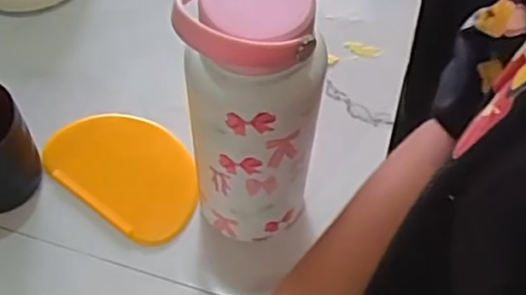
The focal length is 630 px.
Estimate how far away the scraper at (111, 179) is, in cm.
56.5
